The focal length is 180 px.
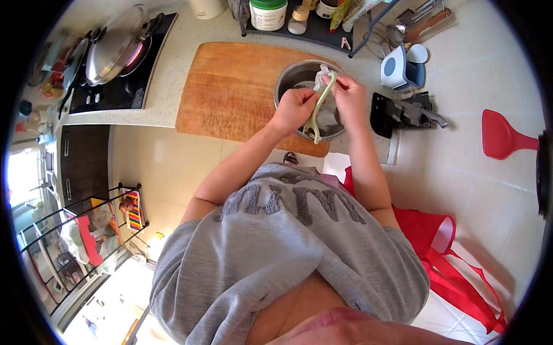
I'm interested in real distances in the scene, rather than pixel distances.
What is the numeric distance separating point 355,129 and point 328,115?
173mm

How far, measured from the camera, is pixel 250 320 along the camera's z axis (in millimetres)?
120

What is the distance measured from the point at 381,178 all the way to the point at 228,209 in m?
0.29

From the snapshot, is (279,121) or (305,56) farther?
(305,56)

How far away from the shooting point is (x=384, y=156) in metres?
0.56

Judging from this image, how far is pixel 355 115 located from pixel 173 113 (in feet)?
1.75

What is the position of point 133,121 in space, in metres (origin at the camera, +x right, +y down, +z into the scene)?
(-0.567, -0.212, 0.484)

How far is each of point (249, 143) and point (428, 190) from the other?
48.1 cm

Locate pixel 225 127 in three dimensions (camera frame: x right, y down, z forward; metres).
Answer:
(-0.160, -0.142, 0.485)

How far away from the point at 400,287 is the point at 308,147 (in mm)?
425

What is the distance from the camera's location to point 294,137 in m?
0.50

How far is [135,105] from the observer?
448 millimetres

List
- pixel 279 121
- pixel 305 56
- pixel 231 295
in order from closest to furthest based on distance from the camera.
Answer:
1. pixel 231 295
2. pixel 279 121
3. pixel 305 56

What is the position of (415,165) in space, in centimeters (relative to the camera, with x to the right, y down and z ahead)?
(42.3, -3.3, 43.3)

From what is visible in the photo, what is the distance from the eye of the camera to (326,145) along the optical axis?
20.02 inches

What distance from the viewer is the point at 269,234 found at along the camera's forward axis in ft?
0.67

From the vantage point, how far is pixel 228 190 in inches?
12.09

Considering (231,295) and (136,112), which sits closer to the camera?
(231,295)

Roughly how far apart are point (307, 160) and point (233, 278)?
1.30 metres

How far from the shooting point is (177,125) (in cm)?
47.2

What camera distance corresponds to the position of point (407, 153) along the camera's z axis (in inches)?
18.85

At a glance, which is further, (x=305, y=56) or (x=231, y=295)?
(x=305, y=56)

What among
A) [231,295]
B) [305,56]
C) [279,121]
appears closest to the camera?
[231,295]
